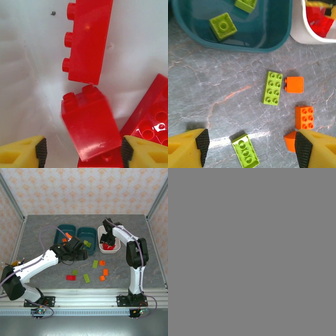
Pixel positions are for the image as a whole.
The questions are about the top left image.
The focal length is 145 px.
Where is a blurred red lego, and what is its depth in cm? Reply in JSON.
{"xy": [89, 126], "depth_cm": 9.9}
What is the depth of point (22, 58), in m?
0.116
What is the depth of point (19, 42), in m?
0.114
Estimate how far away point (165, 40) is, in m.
0.104
